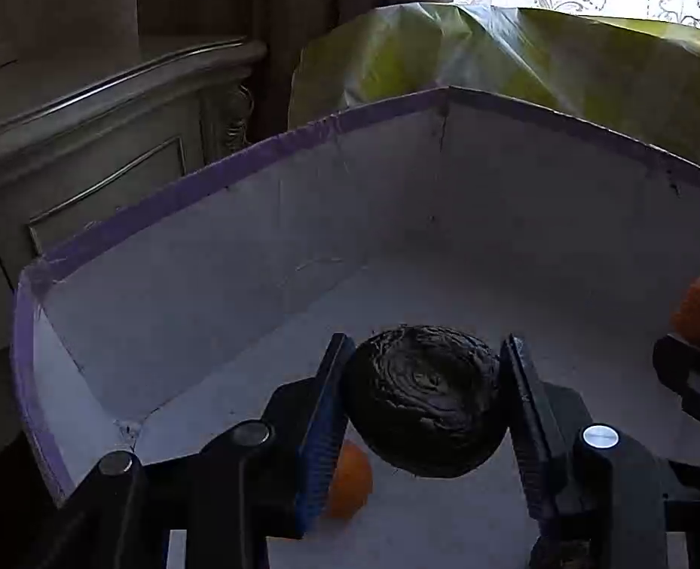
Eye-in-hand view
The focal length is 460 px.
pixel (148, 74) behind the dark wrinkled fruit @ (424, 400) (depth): 29.4 centimetres
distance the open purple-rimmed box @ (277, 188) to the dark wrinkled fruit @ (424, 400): 18.1 centimetres
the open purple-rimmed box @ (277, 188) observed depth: 25.2 centimetres
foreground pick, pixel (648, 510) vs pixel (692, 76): pixel (648, 510)
